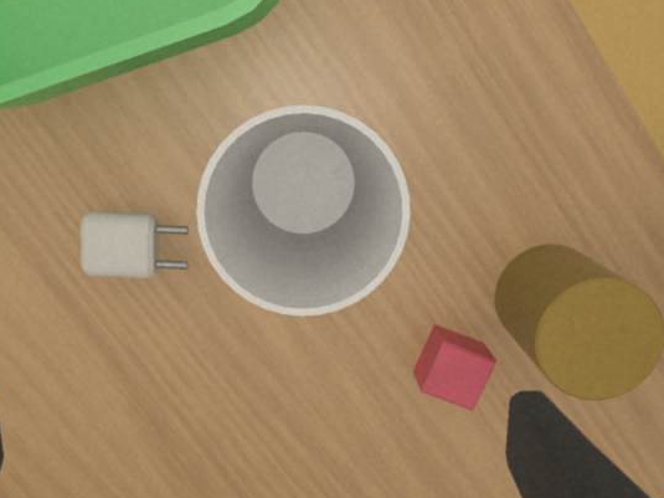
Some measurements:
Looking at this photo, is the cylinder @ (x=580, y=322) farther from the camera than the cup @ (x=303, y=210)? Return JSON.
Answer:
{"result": false}
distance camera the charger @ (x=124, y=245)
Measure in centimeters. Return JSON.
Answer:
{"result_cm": 36.1}
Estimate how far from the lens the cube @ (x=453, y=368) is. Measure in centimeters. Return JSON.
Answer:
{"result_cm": 37.1}
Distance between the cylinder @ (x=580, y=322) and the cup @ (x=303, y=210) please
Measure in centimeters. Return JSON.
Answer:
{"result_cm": 14.7}
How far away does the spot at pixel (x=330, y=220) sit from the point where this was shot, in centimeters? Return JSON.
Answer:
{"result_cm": 37.8}
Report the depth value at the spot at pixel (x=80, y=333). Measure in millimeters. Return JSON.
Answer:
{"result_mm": 390}
